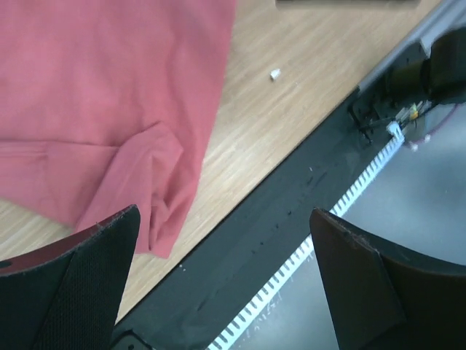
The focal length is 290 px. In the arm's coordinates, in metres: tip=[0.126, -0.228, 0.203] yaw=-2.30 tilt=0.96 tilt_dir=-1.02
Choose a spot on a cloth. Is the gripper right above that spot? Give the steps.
Cloth: at (112, 83)
Spot straight below the gripper: (165, 196)
Gap right in the picture ≈ -0.056 m
Gap up in the picture ≈ 0.120 m
Picture right, in the arm's axes = (cos(yaw), sin(yaw)) = (cos(-2.30), sin(-2.30)) = (-0.666, -0.746)
Picture up, in the arm's axes = (-sin(yaw), cos(yaw)) = (0.746, -0.666)
Move = gap right × picture right + gap up × picture up = -0.056 × (-0.666, -0.746) + 0.120 × (0.746, -0.666) = (0.127, -0.038) m
Target = tip + move = (0.126, -0.228) + (0.127, -0.038) = (0.253, -0.266) m
Length of the move = √(0.127² + (-0.038)²) = 0.133 m
Lined up (within 0.02 m)? 0.133 ≥ 0.02, so no
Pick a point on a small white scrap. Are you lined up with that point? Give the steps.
Small white scrap: at (275, 73)
Spot straight below the gripper: (165, 196)
Gap right in the picture ≈ 0.146 m
Gap up in the picture ≈ 0.161 m
Picture right, in the arm's axes = (cos(yaw), sin(yaw)) = (cos(-2.30), sin(-2.30)) = (-0.666, -0.746)
Picture up, in the arm's axes = (-sin(yaw), cos(yaw)) = (0.746, -0.666)
Move = gap right × picture right + gap up × picture up = 0.146 × (-0.666, -0.746) + 0.161 × (0.746, -0.666) = (0.023, -0.216) m
Target = tip + move = (0.126, -0.228) + (0.023, -0.216) = (0.149, -0.444) m
Length of the move = √(0.023² + (-0.216)²) = 0.217 m
Lined up (within 0.02 m)? 0.217 ≥ 0.02, so no
